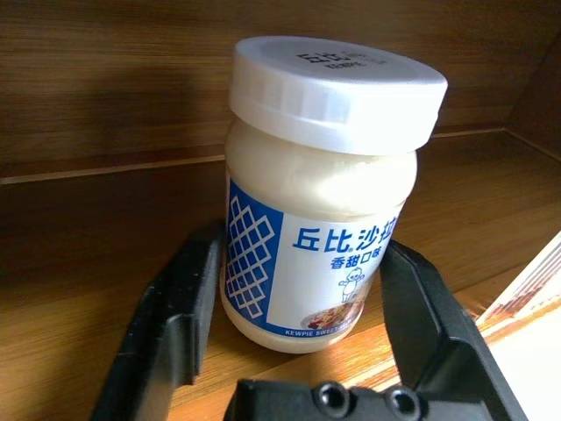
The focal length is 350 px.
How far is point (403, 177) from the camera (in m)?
0.085
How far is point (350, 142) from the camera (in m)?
0.072
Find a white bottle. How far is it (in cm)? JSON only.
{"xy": [336, 116], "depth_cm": 6.9}
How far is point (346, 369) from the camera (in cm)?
12.1
